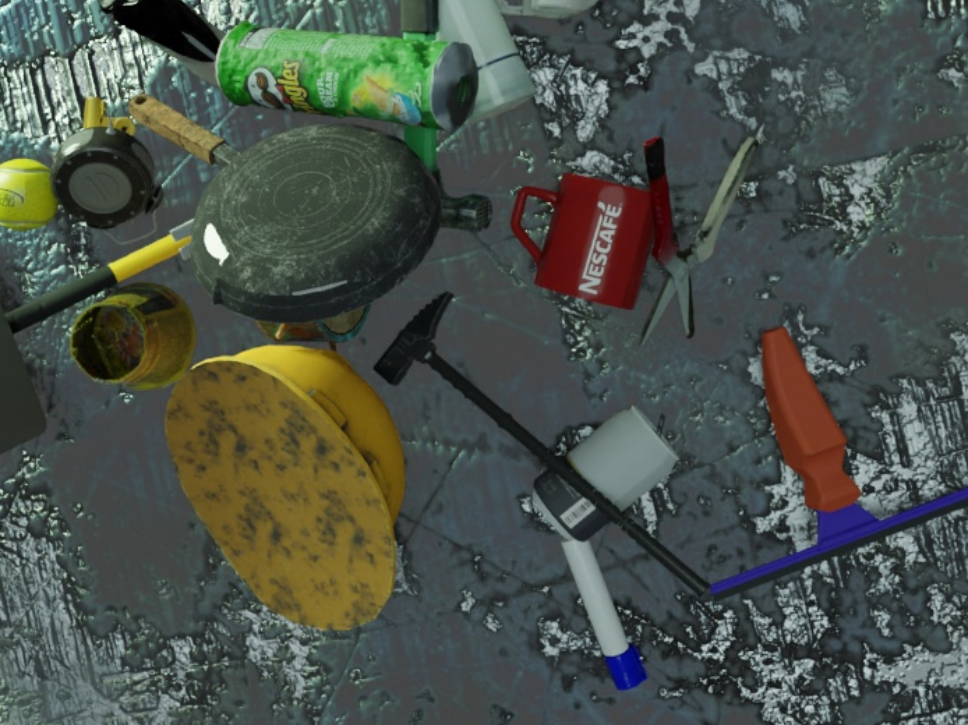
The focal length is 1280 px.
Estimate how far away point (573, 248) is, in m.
1.021
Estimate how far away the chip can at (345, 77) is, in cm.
104.3
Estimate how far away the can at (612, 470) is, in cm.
106.8
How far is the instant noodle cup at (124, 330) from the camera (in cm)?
112.3
